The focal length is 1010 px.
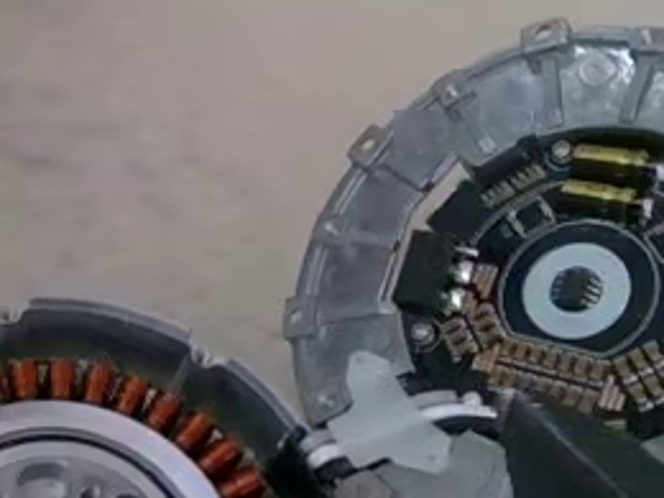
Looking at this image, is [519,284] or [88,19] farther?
[88,19]

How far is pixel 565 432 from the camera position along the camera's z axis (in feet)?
0.34

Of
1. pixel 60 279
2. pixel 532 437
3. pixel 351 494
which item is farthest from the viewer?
pixel 60 279

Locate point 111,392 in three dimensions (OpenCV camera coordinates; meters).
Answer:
(-0.036, 0.023, 0.162)

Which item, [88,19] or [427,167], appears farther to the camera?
[88,19]

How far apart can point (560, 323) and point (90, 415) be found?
0.07 m

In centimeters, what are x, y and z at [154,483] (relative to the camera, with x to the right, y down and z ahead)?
(-2.7, 3.6, 15.2)

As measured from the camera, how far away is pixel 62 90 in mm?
221

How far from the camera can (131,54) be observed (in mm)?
233

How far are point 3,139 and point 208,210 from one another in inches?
1.82

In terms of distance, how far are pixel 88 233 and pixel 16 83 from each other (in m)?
0.04

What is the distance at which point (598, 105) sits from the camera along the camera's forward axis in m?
0.16

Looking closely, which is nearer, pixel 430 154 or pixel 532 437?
pixel 532 437

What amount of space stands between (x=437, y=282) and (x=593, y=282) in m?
0.02

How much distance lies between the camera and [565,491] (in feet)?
0.32

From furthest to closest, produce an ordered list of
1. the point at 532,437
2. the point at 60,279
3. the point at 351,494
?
the point at 60,279, the point at 351,494, the point at 532,437

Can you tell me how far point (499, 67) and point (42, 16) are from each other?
0.11 meters

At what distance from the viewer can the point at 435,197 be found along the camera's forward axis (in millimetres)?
174

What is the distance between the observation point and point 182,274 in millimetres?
202

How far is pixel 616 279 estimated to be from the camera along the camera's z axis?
154mm

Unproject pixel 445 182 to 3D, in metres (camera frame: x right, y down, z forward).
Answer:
(0.018, -0.011, 0.175)

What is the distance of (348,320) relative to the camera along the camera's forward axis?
0.545 feet

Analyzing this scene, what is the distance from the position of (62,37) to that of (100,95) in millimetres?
20
